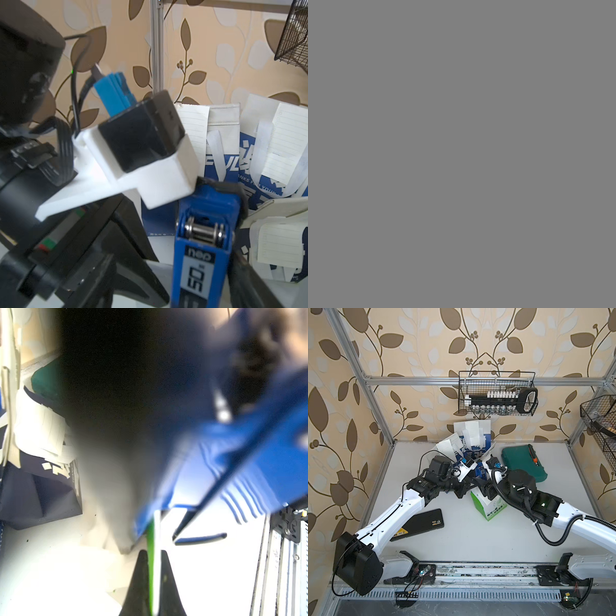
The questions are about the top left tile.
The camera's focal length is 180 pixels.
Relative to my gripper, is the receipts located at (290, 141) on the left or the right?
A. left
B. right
B.
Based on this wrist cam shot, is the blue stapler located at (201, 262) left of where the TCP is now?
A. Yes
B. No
B.
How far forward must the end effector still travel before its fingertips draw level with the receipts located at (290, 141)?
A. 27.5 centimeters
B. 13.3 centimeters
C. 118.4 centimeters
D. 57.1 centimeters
A.
